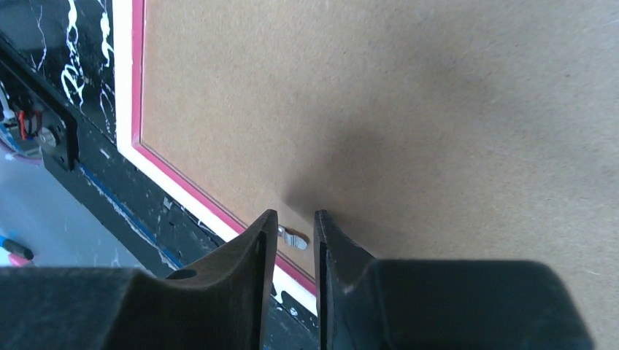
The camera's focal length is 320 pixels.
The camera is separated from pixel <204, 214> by 19 cm.
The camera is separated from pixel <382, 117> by 12 cm.
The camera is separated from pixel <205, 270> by 8 cm.
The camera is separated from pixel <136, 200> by 28 cm.
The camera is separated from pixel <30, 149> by 35 cm.
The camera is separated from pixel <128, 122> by 19 cm.
